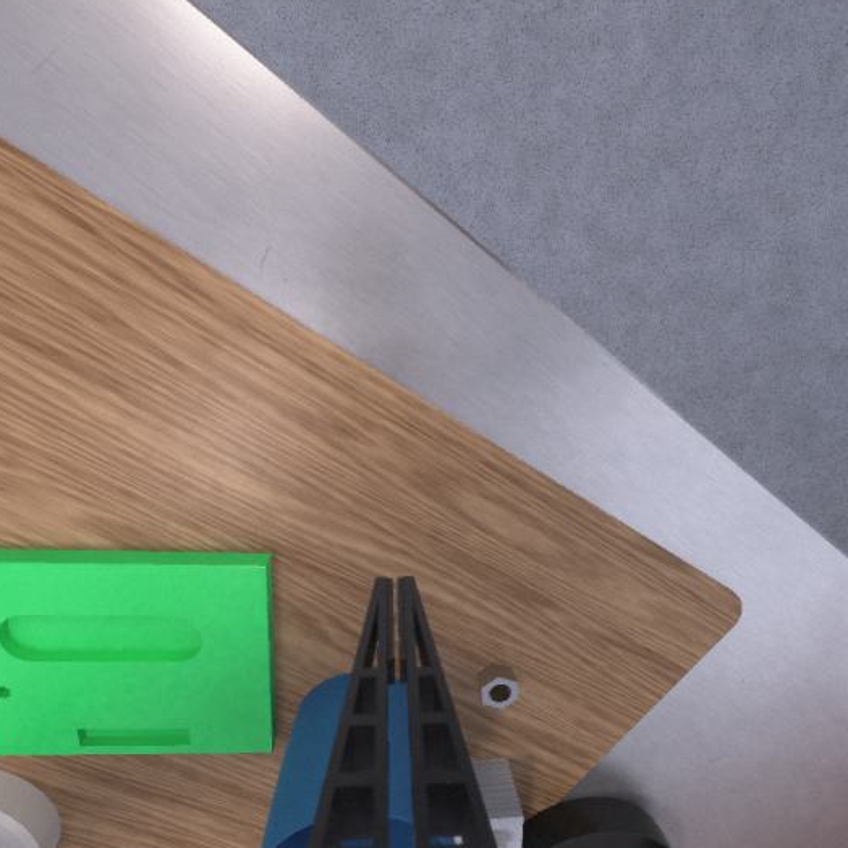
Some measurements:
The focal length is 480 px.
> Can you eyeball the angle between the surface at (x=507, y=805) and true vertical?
0°
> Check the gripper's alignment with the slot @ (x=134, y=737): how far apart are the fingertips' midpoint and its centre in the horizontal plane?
19.9 cm
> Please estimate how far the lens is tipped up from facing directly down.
19°
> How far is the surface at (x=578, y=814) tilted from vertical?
5°
